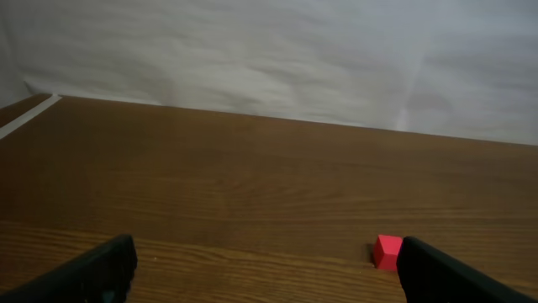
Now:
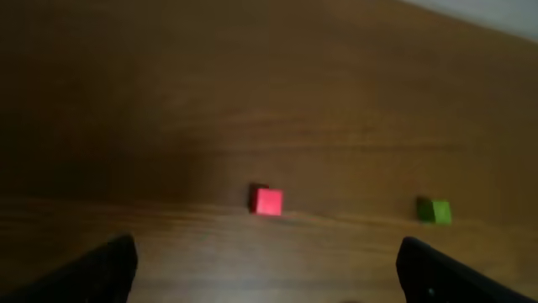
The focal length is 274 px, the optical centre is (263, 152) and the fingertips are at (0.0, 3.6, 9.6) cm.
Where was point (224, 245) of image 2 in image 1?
[358, 292]
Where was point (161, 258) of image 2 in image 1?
[296, 300]
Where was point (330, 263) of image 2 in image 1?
out of view
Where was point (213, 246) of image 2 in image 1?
[347, 292]
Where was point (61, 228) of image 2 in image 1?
[212, 269]
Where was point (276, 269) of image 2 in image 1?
out of view
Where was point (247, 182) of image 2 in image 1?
[364, 243]
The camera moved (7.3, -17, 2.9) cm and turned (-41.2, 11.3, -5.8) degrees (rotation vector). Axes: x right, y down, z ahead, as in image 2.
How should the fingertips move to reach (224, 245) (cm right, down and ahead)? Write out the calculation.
Match in image 1: (358, 292)
Lens distortion: small
Corrected for the turn = (358, 292) rotated by (41.2, -11.3, 5.8) degrees = (290, 87)
Shift in y = 87 - 245 = -158 px
Pixels from centre = 87 - 152 = -65 px
Depth = (focal length * move down - pixels from centre * move ahead) / shift = (274 * (-17) - (-65) * 2.9) / (-158) = (-4658 - (-188.5)) / (-158) = -4469.5 / (-158) = 28.3 cm
Right of the camera = (x - centre x) * depth / focal length = (224 - 263) * 28.3 / 274 = -4.0 cm
Down from the camera = (y - centre y) * depth / focal length = (245 - 152) * 28.3 / 274 = 9.6 cm
Offset = (right, down, depth) - fingertips = (-4.0, 9.6, 28.3) - (0.0, 3.6, 9.6) = (-4.0, 6.0, 18.7) cm
Would closing now pinch that exact spot? no
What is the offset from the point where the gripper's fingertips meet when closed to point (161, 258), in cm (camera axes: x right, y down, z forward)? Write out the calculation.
Match in image 1: (296, 300)
Lens distortion: small
Corrected for the turn = (296, 300) rotated by (41.2, -11.3, 5.8) degrees = (235, 89)
Shift in y = 89 - 258 = -169 px
Pixels from centre = 89 - 152 = -63 px
Depth = (focal length * move down - pixels from centre * move ahead) / shift = (274 * (-17) - (-63) * 2.9) / (-169) = (-4658 - (-182.7)) / (-169) = -4475.3 / (-169) = 26.5 cm
Right of the camera ≈ -9.9 cm
Down from the camera ≈ 10.4 cm
Offset = (right, down, depth) - fingertips = (-9.9, 10.4, 26.5) - (0.0, 3.6, 9.6) = (-9.9, 6.8, 16.9) cm
Would closing now pinch that exact spot? no
